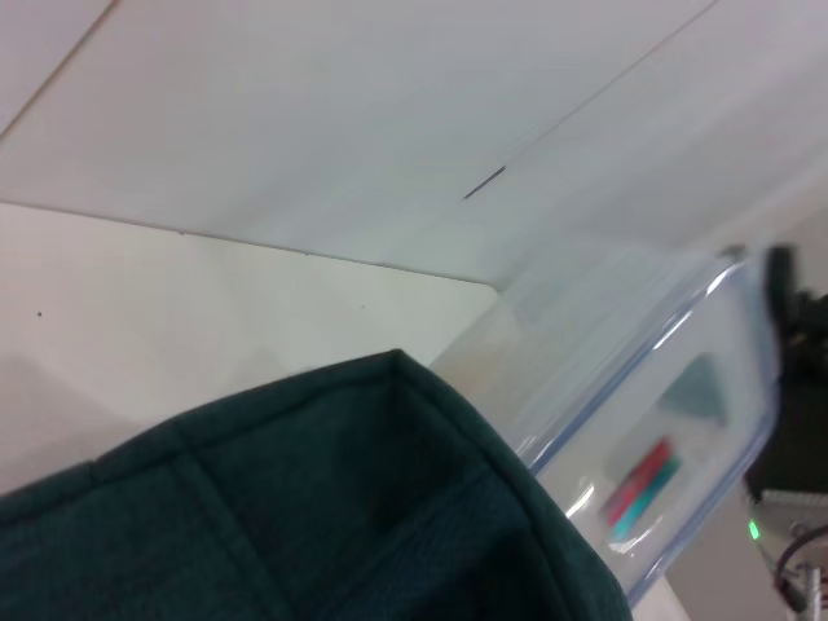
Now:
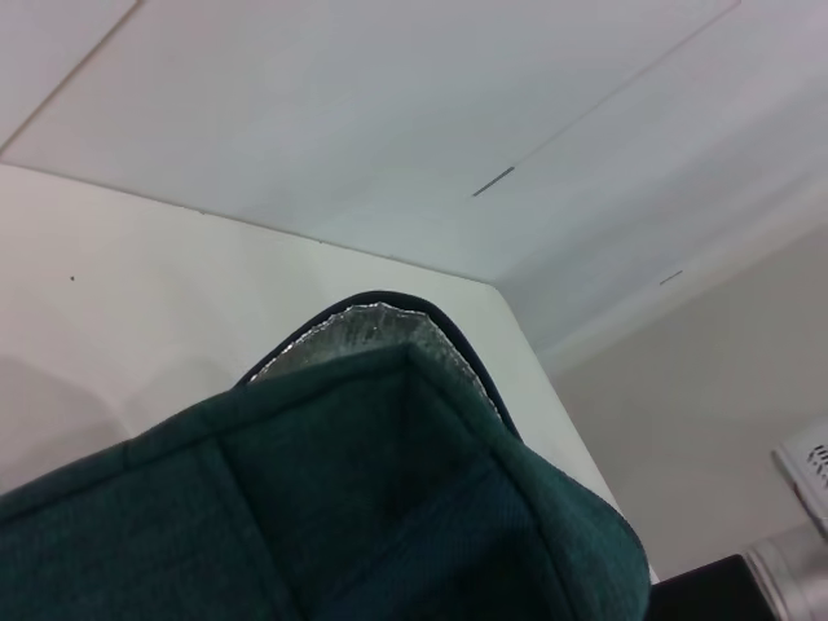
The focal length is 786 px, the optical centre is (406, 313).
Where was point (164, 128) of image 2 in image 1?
[131, 153]
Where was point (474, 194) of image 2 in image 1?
[463, 198]
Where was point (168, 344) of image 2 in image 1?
[143, 376]
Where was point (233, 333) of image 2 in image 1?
[213, 358]
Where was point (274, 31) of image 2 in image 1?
[238, 50]
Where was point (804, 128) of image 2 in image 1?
[803, 114]
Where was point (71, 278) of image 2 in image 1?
[38, 314]
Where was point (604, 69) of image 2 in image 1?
[591, 68]
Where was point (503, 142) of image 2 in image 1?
[490, 146]
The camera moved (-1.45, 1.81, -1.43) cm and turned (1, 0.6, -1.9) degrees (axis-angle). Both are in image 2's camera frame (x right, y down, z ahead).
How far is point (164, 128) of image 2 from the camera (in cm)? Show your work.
In image 1: (131, 153)
Lens distortion: small
Without the rotation = (131, 153) rotated by (-1, -0.6, 1.9) degrees = (128, 158)
Shift in x = 128 - 164 = -36 px
Pixels from centre = 128 - 406 = -278 px
Depth = (focal length * move right - pixels from centre * move ahead) / shift = (786 * (-1.45) - (-278) * (-1.43)) / (-36) = (-1139.7 - 397.54) / (-36) = -1537.24 / (-36) = 42.7 cm
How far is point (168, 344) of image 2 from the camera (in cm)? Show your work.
In image 1: (143, 376)
Lens distortion: small
Without the rotation = (143, 376) rotated by (-1, -0.6, 1.9) degrees = (131, 381)
Shift in x = 131 - 168 = -37 px
Pixels from centre = 131 - 406 = -275 px
Depth = (focal length * move right - pixels from centre * move ahead) / shift = (786 * (-1.45) - (-275) * (-1.43)) / (-37) = (-1139.7 - 393.25) / (-37) = -1532.95 / (-37) = 41.4 cm
